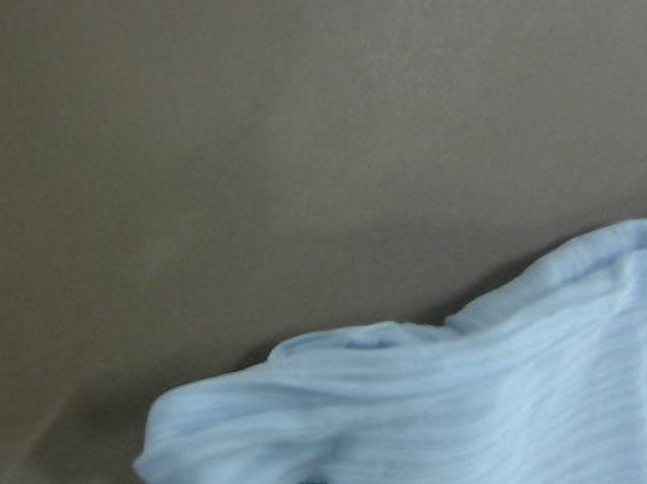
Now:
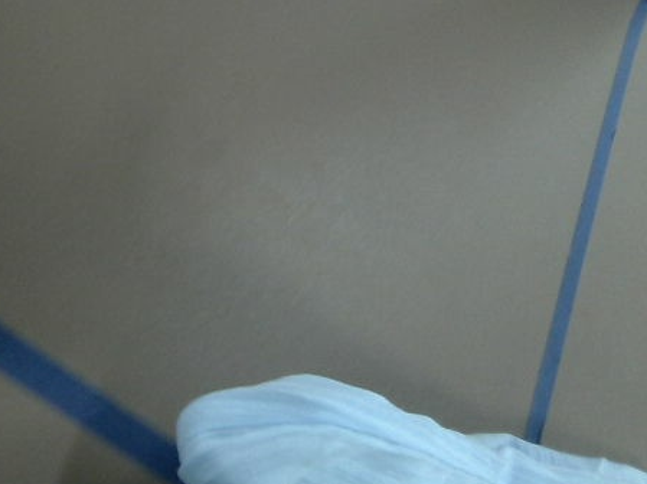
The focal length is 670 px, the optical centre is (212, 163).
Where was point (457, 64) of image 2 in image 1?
out of view
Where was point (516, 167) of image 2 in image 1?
out of view
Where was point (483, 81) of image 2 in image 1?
out of view
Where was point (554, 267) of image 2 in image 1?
out of view
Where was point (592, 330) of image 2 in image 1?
out of view
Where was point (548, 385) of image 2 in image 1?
out of view
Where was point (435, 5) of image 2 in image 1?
out of view
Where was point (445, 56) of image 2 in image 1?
out of view
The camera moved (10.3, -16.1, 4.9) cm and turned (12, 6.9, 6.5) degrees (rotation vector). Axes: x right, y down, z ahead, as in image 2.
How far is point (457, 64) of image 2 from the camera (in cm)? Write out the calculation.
Match in image 1: out of view, so can't triangulate
Estimated depth ≈ 30.1 cm
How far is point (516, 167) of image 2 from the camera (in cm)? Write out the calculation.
Match in image 1: out of view, so can't triangulate
Estimated depth ≈ 30.3 cm
